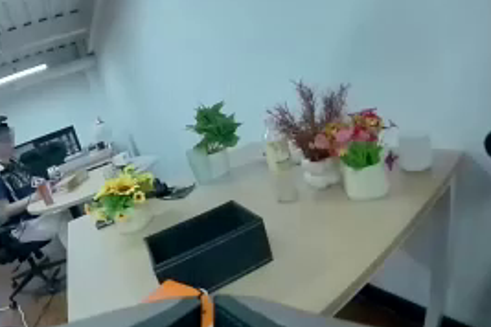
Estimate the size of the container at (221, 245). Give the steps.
Actual size: about 19.8 cm
Edges: (155, 275), (263, 227)
Apparent size = sqrt((263 - 155)^2 + (275 - 227)^2) = 118 px
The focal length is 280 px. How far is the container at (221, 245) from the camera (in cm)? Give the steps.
Distance = focal length * actual size / apparent size = 280 * 19.8 / 118 = 47.0 cm
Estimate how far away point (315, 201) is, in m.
0.657
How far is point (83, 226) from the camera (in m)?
0.993
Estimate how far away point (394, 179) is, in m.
0.618
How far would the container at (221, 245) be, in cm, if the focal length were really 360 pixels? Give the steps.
Distance = focal length * actual size / apparent size = 360 * 19.8 / 118 = 60.4 cm
